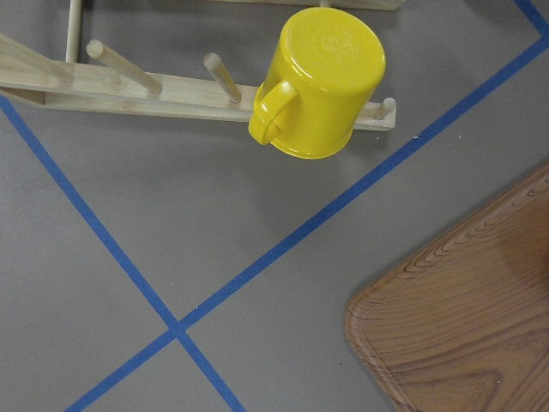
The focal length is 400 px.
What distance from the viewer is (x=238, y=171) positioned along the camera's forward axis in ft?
1.125

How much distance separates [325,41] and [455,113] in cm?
15.7

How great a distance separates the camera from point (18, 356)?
36.0 cm

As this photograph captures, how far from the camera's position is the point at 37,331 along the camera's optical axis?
14.10 inches

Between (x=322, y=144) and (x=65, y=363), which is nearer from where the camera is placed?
(x=322, y=144)

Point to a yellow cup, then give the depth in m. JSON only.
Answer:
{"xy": [322, 82], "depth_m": 0.223}

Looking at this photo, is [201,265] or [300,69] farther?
[201,265]

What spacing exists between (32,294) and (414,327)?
335 millimetres

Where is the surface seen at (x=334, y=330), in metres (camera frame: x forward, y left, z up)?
(0.340, -0.051, -0.105)

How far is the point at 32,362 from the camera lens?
359 millimetres

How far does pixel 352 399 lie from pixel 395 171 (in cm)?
19.8

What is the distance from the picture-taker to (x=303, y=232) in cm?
34.1

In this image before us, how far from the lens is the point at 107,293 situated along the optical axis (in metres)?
0.353

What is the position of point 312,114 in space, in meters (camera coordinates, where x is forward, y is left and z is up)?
(0.242, -0.023, 0.057)

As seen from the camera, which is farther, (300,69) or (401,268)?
(401,268)

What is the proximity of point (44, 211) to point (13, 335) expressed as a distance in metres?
0.117

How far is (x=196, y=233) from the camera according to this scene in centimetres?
34.7

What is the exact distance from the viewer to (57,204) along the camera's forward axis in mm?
353
